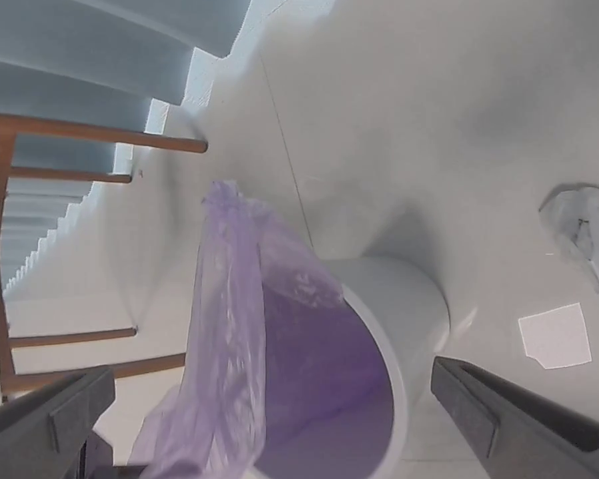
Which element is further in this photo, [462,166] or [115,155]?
[115,155]

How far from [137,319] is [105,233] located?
312mm

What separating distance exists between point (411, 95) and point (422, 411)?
1.422ft

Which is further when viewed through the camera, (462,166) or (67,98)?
(67,98)

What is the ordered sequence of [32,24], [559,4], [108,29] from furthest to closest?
[108,29], [32,24], [559,4]

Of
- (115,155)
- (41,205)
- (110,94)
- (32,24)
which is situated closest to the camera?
(32,24)

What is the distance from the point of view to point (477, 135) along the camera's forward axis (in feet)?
1.270

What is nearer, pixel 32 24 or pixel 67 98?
pixel 32 24

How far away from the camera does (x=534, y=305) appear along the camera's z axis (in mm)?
358

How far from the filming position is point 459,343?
414mm

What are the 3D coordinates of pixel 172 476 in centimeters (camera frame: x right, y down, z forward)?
(-7.4, 14.6, 18.2)

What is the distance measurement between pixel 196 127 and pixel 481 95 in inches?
22.18

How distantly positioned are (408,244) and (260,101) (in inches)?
14.35

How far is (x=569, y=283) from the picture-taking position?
0.334 metres

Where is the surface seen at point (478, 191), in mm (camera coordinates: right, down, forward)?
(217, -54, 392)

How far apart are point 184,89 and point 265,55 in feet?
0.709

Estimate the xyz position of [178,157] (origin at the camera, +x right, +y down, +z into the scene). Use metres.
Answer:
(-0.278, -0.185, 0.751)

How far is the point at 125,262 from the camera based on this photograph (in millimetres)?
907

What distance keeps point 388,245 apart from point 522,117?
23.4cm

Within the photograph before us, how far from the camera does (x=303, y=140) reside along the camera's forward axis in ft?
1.783

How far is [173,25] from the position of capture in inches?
18.84

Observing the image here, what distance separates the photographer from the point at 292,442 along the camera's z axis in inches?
13.57

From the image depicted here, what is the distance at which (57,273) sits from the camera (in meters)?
1.306
